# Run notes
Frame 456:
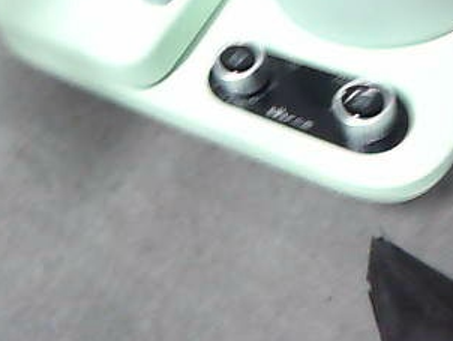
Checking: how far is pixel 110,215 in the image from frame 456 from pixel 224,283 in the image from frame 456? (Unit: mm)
99 mm

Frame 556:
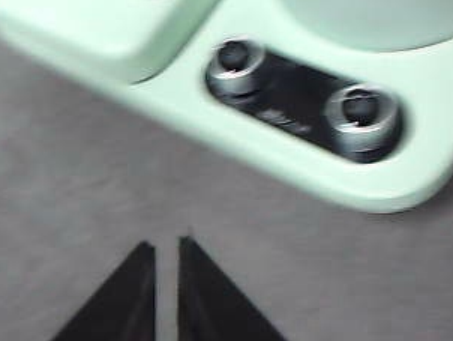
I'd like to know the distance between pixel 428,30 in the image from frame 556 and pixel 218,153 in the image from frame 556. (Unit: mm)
158 mm

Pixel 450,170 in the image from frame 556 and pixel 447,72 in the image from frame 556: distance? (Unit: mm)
58 mm

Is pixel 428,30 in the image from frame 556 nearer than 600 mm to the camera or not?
yes

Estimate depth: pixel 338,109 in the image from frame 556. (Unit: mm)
386 mm

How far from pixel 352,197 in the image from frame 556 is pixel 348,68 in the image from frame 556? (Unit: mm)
84 mm

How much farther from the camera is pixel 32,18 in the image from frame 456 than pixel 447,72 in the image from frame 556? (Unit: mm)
72 mm

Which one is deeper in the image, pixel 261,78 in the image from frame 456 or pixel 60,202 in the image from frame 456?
pixel 60,202 in the image from frame 456

